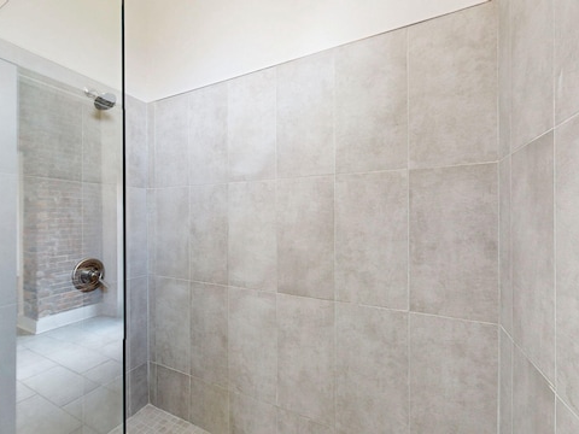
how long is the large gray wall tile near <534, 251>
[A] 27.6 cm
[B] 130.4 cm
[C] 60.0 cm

[C] 60.0 cm

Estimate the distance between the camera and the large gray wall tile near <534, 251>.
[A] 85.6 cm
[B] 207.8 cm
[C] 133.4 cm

[A] 85.6 cm

